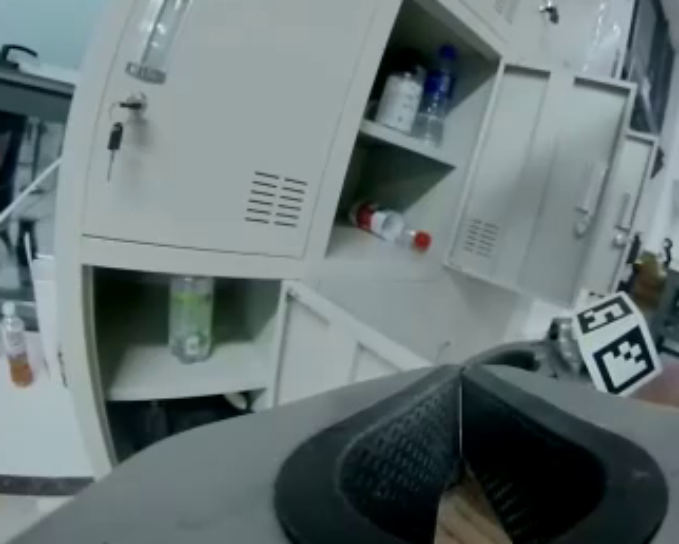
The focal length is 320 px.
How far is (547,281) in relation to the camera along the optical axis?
484mm

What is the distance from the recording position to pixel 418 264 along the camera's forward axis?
558 mm

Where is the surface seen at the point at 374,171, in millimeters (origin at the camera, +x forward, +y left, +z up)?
(809, -83, 260)

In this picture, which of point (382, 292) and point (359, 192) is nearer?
point (382, 292)

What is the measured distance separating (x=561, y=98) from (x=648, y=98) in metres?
4.092

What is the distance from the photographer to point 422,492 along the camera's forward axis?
90 millimetres

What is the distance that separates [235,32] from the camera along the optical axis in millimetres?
301

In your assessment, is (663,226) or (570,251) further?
(663,226)

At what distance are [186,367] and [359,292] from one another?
0.316m

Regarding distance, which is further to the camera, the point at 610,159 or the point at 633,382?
the point at 610,159

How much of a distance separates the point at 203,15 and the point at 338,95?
0.183 metres

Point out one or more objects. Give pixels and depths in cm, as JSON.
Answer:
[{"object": "green bottle", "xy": [192, 319], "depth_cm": 54.1}]

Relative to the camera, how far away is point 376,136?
0.479 m

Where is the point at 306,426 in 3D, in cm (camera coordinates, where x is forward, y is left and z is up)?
(8.2, 1.0, -3.9)

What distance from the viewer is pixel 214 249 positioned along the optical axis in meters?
0.397

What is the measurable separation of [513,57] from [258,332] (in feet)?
2.390

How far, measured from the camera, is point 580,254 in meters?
0.437

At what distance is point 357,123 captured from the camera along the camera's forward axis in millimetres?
403
